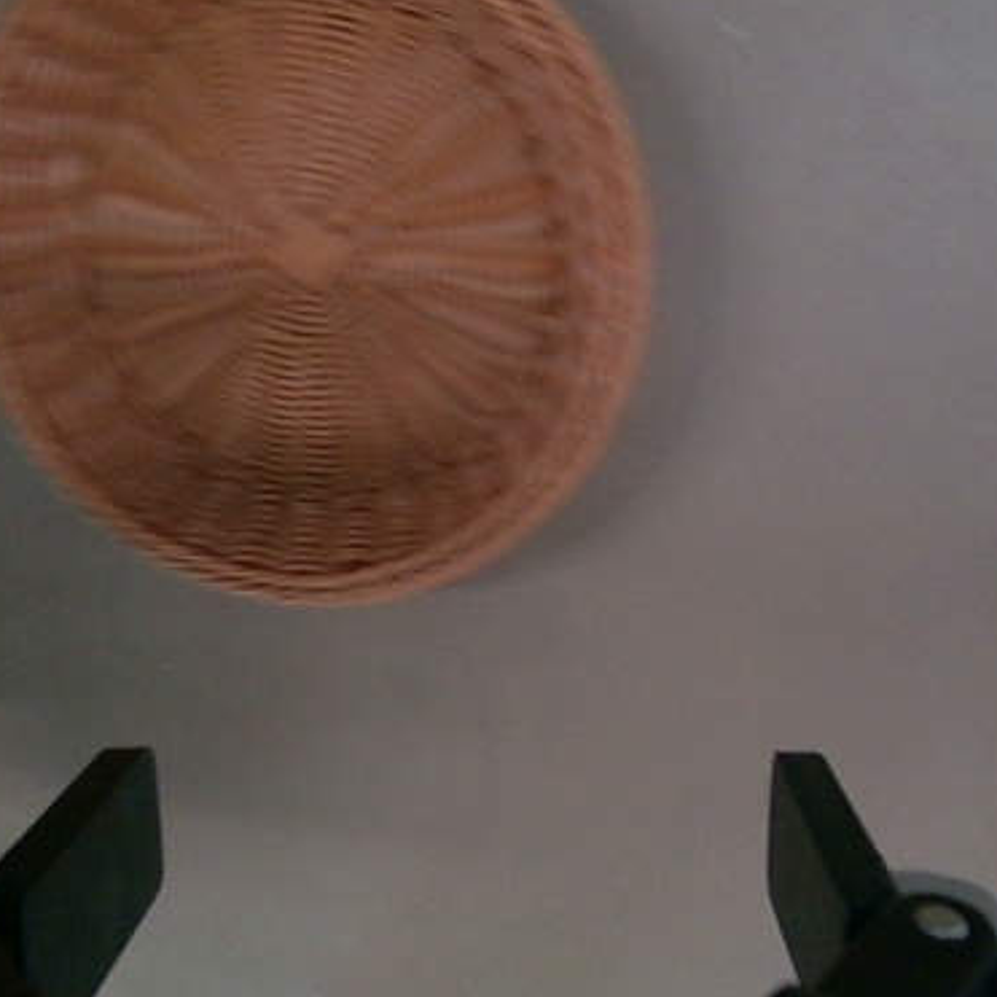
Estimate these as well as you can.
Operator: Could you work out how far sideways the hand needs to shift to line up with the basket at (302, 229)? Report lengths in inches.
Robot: 3.7 inches left
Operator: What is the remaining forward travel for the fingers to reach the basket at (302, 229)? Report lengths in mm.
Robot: 308 millimeters
